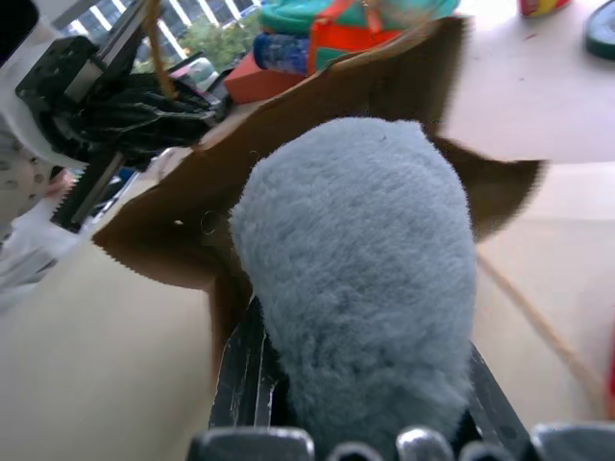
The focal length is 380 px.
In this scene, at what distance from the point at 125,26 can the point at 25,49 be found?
0.058 meters

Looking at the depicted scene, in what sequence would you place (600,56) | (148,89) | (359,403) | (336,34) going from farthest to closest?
(336,34)
(600,56)
(148,89)
(359,403)

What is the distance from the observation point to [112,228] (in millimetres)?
168

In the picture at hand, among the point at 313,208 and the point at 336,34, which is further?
the point at 336,34

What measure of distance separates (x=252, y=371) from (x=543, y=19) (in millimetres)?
467

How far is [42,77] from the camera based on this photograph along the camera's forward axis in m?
0.166

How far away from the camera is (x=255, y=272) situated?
0.220 feet

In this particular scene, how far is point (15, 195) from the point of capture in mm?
220

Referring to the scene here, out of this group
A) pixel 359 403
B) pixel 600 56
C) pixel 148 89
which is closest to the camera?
pixel 359 403

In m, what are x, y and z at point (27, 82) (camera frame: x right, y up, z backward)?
(-0.125, 0.067, -0.169)

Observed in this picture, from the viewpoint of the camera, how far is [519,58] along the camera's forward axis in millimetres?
357

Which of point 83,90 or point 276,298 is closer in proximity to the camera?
point 276,298

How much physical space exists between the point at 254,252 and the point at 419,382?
0.034 m

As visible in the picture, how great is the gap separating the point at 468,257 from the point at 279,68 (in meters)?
0.516

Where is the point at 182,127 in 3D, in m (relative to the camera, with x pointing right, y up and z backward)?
(-0.051, 0.043, -0.157)

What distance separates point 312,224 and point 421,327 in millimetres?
23

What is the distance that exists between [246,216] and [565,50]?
1.285 feet

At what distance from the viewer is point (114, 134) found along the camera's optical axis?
17.4cm

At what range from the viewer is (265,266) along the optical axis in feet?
0.212

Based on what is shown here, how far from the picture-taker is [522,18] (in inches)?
15.65

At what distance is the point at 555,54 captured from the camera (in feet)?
1.103

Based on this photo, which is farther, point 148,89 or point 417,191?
point 148,89

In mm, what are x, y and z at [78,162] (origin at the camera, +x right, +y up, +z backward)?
(-117, 35, -195)
